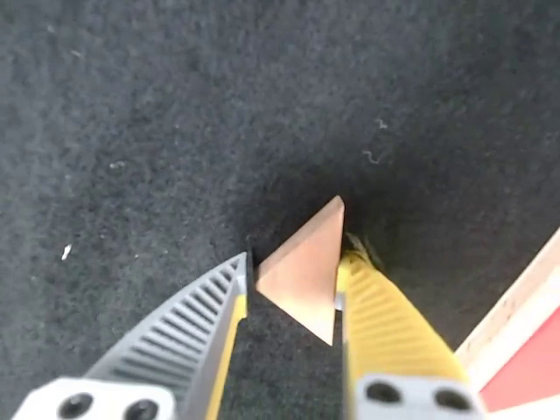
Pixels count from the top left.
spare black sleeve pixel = Not in the image
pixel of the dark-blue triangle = Not in view
